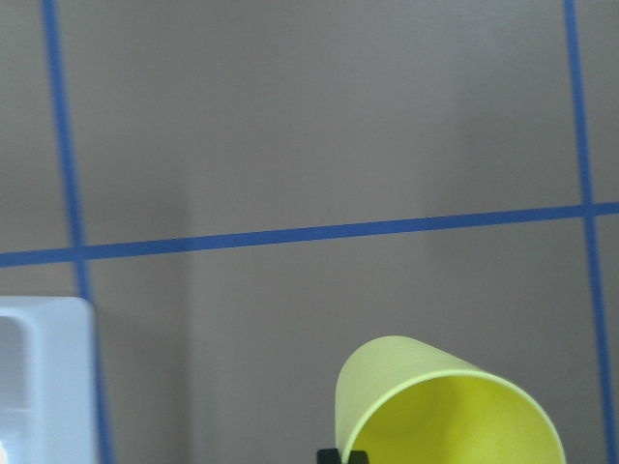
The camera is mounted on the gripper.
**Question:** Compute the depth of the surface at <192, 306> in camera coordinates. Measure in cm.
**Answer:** 35.8 centimetres

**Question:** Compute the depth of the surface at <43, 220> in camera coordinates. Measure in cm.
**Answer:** 34.8 centimetres

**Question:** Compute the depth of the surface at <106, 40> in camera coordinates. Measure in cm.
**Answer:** 35.0 centimetres

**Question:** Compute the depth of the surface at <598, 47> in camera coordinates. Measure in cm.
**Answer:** 38.5 centimetres

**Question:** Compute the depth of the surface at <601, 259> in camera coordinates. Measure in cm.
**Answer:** 38.8 centimetres

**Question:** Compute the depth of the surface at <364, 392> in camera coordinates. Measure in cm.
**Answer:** 18.6 centimetres

